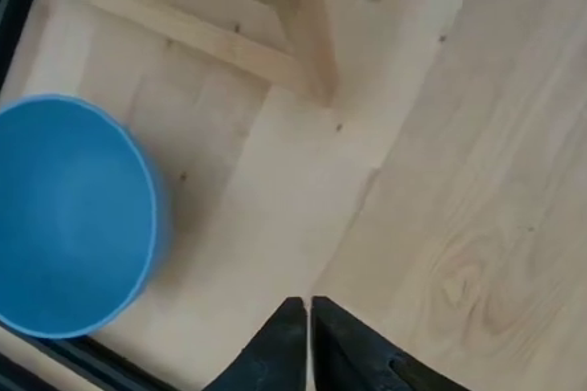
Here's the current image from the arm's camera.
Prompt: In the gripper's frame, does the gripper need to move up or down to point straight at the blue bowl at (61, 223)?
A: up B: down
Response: B

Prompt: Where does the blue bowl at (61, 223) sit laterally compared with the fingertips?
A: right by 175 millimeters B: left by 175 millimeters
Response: B

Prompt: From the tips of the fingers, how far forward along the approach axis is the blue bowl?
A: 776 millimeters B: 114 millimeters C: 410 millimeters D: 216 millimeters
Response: D

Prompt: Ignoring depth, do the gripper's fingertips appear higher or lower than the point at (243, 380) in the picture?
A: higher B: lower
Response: A

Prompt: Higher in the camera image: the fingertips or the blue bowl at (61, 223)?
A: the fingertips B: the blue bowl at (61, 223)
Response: B

